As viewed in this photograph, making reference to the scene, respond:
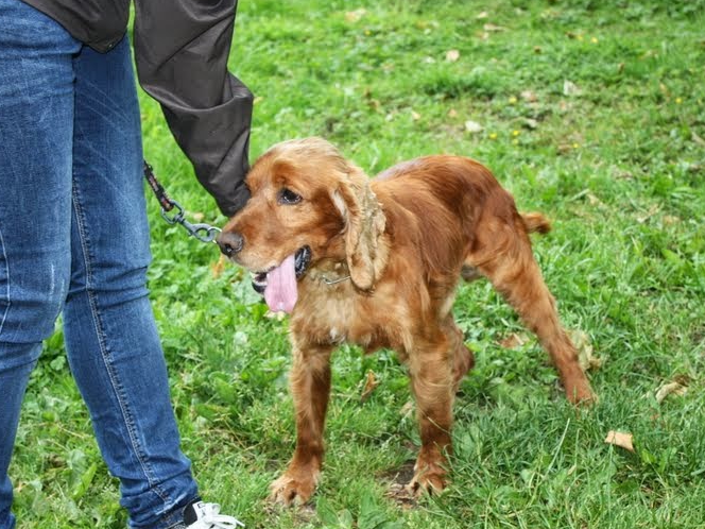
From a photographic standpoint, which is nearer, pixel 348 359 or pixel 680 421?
pixel 680 421

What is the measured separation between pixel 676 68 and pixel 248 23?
12.6 ft

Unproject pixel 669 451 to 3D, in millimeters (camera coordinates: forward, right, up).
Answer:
(2920, 984, -582)

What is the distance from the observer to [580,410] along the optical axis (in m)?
3.21

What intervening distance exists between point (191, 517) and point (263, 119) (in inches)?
160

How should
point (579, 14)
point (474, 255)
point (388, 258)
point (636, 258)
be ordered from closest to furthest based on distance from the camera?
1. point (388, 258)
2. point (474, 255)
3. point (636, 258)
4. point (579, 14)

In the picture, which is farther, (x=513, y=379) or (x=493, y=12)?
(x=493, y=12)

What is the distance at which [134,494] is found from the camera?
2605mm

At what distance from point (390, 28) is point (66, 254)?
6.42m

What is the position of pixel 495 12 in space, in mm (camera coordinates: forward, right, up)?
(8624, 1305, 2305)

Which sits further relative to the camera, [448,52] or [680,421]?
[448,52]

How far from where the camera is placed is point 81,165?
8.00 feet

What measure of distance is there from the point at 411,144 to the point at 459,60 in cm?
193

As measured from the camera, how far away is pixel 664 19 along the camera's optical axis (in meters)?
8.03

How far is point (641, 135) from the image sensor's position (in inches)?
227

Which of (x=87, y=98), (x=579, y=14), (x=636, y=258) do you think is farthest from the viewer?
(x=579, y=14)

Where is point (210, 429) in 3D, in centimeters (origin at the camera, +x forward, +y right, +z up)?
(346, -51, -60)

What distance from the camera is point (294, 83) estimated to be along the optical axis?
7.05 meters

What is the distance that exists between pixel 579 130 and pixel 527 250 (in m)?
2.57

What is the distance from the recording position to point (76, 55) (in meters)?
2.35

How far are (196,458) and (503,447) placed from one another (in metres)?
1.05

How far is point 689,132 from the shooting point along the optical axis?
5.69 metres

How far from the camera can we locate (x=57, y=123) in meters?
2.16
